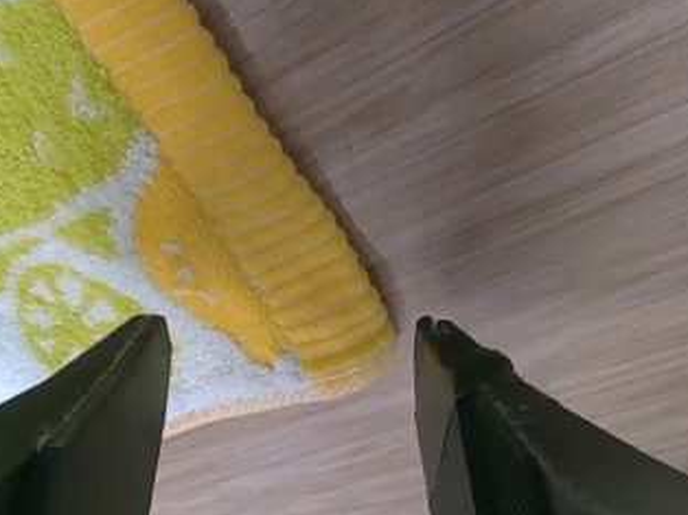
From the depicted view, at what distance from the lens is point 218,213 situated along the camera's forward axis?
0.478 feet

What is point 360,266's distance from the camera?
15.0 cm

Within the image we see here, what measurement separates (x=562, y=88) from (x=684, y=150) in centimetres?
2.1

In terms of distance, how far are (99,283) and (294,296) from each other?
0.039 metres

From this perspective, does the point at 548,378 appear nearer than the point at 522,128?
No

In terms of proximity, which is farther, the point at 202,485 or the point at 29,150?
the point at 202,485

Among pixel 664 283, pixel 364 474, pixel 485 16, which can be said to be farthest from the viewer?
pixel 364 474

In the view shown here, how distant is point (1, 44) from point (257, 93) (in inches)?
1.64

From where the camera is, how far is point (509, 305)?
0.500 ft

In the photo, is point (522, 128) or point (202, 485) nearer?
point (522, 128)

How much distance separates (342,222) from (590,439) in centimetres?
6.4

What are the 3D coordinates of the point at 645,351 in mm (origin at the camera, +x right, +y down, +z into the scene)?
(53, 16, 153)

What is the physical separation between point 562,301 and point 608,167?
0.027 m

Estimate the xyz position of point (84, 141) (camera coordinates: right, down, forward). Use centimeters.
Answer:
(-4.4, -2.0, 14.3)

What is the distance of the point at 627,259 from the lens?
14.2 cm

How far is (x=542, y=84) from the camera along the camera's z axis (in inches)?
4.98

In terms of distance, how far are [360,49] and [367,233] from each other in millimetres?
34

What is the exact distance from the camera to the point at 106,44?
0.426 feet

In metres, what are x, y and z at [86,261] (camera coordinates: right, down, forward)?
(-0.048, 0.001, 0.159)

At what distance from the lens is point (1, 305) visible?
0.560 feet

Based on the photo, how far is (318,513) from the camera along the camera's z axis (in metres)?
0.199

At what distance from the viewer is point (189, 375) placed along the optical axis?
0.566 feet

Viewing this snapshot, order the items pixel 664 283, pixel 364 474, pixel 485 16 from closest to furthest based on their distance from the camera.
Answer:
pixel 485 16 < pixel 664 283 < pixel 364 474
